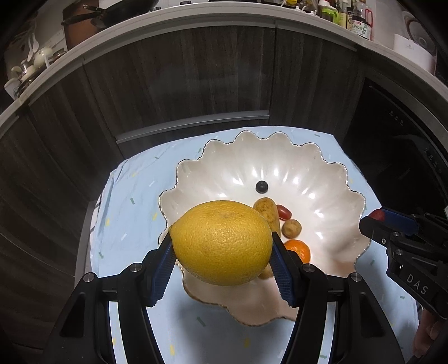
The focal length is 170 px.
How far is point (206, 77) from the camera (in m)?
0.434
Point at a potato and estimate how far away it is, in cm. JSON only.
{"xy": [291, 228], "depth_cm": 21.7}
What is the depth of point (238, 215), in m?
0.086
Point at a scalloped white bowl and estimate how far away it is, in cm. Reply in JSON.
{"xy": [310, 186], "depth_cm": 26.5}
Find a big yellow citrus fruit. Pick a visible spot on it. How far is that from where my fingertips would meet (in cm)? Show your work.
Where the fingertips would meet: at (221, 235), depth ≈ 13.1 cm
Big yellow citrus fruit: at (221, 240), depth ≈ 7.8 cm
Ahead = object depth - fingertip depth = 7.8 - 13.1 = -5.3 cm
Right of the fingertips ≈ 0.0 cm
Down from the fingertips ≈ -1.2 cm
Distance = √(ahead² + right² + down²) = √((-5.3)² + 0.0² + (-1.2)²) = 5.4 cm
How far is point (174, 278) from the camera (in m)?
0.208
